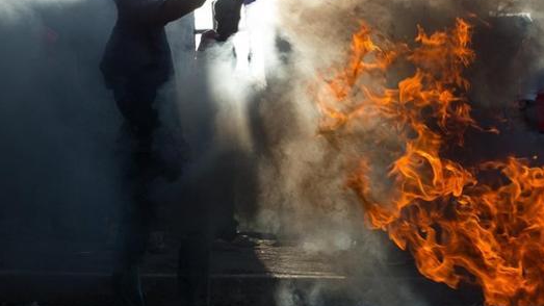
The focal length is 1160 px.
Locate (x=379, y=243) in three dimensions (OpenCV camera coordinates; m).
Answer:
(0.79, 0.67, 8.77)

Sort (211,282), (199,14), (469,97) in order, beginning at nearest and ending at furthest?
(469,97), (211,282), (199,14)

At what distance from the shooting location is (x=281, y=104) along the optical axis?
22.3 ft

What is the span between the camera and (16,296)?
6997mm

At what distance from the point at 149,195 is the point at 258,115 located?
1.44 meters

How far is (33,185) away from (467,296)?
5.60m

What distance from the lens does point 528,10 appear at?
260 inches

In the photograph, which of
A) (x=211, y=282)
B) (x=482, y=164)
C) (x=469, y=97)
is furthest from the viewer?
(x=211, y=282)

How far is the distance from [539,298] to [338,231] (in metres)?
4.36

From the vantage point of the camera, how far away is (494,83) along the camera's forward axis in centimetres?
618

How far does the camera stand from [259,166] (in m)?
7.25

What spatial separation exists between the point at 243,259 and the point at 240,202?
1.46 ft

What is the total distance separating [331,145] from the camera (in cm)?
685

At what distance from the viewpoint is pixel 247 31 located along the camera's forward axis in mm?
6336

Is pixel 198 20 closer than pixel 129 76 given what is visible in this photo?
No

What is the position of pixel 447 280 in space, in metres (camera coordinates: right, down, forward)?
(0.73, 0.53, 4.91)

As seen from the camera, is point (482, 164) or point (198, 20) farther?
point (198, 20)

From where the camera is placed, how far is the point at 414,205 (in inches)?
204

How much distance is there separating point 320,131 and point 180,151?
1054mm

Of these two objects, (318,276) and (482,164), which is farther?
(318,276)

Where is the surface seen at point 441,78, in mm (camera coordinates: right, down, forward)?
(787, -347, 5556)

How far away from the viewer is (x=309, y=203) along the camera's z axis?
27.3ft

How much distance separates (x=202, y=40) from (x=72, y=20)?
483 cm
